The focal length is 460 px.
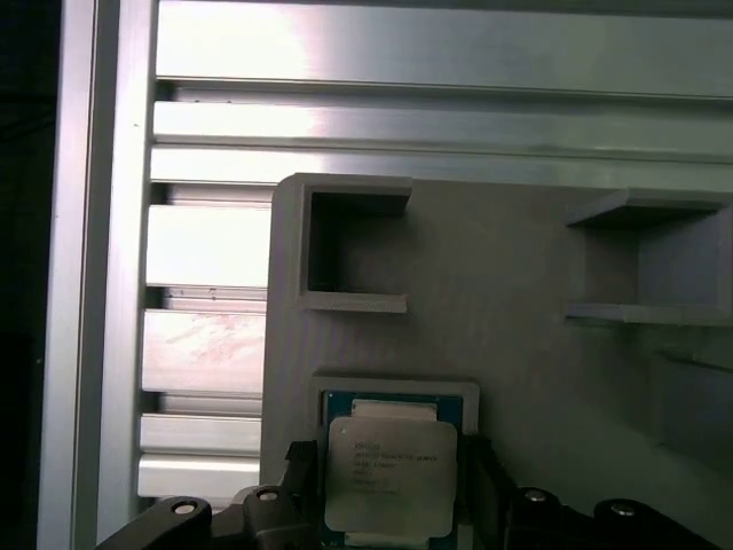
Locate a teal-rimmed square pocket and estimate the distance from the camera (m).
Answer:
[395, 399], 0.153 m

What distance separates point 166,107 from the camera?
6.89 inches

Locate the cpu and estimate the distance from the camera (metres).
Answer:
(391, 471), 0.148 metres

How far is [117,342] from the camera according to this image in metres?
0.17

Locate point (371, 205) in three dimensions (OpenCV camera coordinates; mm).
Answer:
(2, -24, 147)

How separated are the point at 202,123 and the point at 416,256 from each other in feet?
0.32

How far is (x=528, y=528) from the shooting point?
0.10 meters

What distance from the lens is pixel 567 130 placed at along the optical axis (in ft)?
0.57

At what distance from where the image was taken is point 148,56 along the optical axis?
0.17 meters

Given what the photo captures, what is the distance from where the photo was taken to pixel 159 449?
0.17m

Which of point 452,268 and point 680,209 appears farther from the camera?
point 452,268

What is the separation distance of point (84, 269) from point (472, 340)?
149 mm

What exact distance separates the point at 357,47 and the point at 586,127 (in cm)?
9.4

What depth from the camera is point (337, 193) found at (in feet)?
0.43

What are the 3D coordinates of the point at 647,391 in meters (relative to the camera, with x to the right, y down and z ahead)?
(0.104, 0.041, 0.165)

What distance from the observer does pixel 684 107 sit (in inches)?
6.87

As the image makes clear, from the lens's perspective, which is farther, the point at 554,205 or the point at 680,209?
the point at 554,205

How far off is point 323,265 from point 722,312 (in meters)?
0.12

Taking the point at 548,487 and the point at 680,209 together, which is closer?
the point at 680,209
